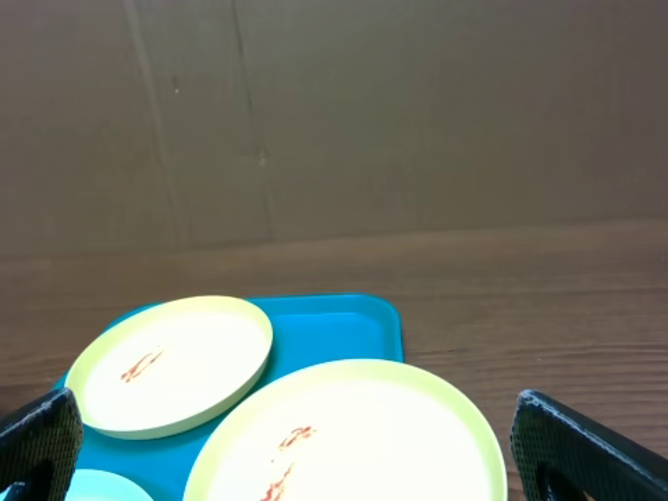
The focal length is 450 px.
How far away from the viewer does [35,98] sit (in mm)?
607

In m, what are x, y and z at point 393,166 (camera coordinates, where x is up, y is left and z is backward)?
(0.110, -0.076, -0.598)

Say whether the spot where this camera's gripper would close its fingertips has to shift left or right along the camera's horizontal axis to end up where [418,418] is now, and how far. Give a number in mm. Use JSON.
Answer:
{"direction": "right", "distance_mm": 65}

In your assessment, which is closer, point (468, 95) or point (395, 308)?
point (395, 308)

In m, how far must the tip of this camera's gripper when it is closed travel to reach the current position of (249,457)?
0.237

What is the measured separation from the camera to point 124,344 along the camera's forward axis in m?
0.432

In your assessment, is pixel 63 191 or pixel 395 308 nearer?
pixel 395 308

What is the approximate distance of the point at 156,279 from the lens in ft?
1.949

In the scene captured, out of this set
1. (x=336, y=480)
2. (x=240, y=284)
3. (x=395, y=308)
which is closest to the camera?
(x=336, y=480)

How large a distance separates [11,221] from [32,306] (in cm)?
22.9

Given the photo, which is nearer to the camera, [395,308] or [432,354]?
[432,354]

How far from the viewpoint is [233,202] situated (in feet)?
2.108

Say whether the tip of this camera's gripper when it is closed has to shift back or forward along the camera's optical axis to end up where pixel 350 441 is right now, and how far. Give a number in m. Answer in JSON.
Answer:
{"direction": "forward", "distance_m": 0.213}

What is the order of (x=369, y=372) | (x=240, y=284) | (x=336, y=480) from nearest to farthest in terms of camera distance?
(x=336, y=480) < (x=369, y=372) < (x=240, y=284)

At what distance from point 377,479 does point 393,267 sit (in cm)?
29.6

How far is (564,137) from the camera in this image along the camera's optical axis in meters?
0.563

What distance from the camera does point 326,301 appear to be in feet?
1.520

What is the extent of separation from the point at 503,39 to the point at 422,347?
36.4 cm

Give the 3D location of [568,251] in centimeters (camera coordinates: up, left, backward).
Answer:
(-0.1, -26.4, -53.5)

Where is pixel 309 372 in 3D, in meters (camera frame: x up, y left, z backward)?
(-0.094, 0.019, -0.347)

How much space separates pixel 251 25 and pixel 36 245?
504mm

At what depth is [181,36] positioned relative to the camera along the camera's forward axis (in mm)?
558

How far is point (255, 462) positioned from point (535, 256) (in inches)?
15.34

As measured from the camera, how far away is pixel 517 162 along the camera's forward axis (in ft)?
1.906

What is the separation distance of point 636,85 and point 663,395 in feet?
1.202

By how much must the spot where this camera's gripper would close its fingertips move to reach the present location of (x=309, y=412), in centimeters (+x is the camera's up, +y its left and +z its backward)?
(-8.4, 1.0, -23.6)

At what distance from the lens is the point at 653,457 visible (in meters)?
0.069
